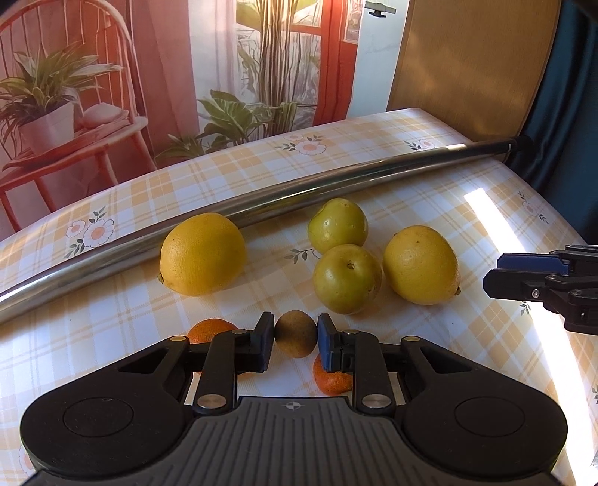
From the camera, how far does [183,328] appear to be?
183mm

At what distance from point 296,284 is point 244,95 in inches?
19.90

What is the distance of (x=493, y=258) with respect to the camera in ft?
0.779

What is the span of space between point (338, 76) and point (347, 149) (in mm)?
374

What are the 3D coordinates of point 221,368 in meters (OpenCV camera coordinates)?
(-0.021, 0.035, 0.076)

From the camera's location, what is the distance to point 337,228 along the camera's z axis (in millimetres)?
201

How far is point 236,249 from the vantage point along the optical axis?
7.36 inches

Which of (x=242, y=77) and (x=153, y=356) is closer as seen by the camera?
(x=153, y=356)

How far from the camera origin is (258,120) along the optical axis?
59.4cm

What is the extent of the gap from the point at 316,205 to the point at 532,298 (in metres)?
0.201

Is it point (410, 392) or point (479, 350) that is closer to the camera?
point (410, 392)

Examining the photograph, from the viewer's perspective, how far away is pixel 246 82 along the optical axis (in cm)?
51.9

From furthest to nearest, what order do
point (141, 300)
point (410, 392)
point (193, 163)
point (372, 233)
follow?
point (193, 163) > point (372, 233) > point (141, 300) > point (410, 392)

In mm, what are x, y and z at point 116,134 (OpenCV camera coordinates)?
(-374, -248, 464)

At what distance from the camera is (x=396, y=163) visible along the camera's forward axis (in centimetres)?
28.2

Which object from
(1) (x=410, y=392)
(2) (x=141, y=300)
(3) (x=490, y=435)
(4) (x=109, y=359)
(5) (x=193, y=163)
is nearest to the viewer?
(3) (x=490, y=435)

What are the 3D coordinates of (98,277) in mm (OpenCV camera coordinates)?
(-162, 21, 190)

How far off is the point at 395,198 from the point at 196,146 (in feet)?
1.619

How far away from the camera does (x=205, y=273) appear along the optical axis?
173 millimetres

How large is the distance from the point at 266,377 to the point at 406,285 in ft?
0.369

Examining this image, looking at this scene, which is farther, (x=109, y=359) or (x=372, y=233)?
(x=372, y=233)

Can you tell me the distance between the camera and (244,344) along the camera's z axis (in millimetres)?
105

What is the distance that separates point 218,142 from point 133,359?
0.618 meters
